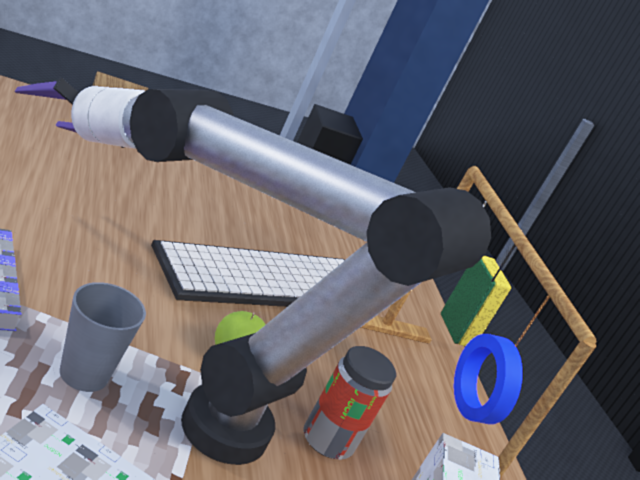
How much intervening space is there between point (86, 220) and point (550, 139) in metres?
3.049

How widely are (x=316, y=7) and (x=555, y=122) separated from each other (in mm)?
1347

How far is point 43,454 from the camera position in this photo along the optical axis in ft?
2.901

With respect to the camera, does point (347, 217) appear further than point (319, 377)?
No

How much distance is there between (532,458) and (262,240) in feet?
5.878

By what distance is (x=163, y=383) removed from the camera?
1050 mm

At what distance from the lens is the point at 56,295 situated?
3.629 feet

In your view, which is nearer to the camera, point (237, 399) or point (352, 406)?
point (237, 399)

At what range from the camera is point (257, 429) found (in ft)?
3.273

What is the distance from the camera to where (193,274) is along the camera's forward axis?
49.07 inches

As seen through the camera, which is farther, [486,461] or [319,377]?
[319,377]

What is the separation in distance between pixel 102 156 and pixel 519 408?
6.917 feet

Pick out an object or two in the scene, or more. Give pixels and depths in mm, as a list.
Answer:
- jar (349, 402): 1015 mm
- cup (96, 341): 936 mm

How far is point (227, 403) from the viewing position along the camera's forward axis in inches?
37.28

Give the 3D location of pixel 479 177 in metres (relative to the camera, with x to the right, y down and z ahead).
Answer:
(0.226, -0.089, 1.210)

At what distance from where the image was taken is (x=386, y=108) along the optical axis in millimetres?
2600

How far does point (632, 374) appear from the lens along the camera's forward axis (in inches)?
128.06

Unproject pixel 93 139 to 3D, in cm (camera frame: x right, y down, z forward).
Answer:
(-28.7, -12.7, 108.1)
